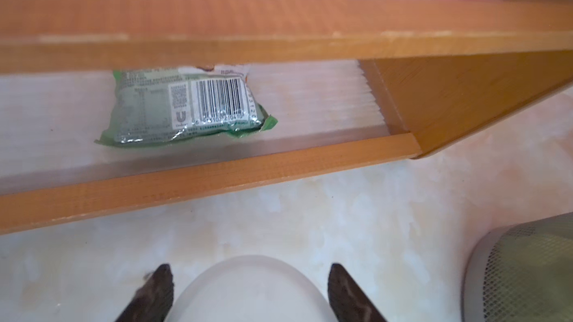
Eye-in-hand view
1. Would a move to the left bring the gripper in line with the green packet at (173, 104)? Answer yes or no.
Yes.
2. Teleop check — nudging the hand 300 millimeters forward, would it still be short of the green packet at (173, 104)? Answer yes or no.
No.
